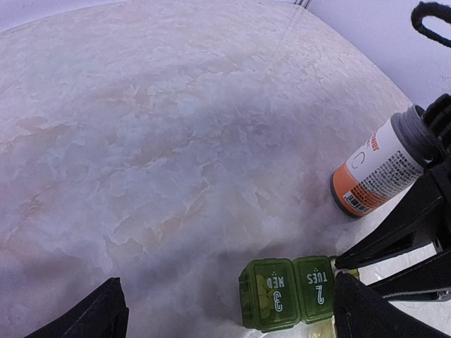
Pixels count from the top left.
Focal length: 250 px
<question>How should I move — left/right, up/down — so the gripper aims at the bottle at (412, 142)? Round it.</question>
<answer>0.13 meters right; 0.04 meters up</answer>
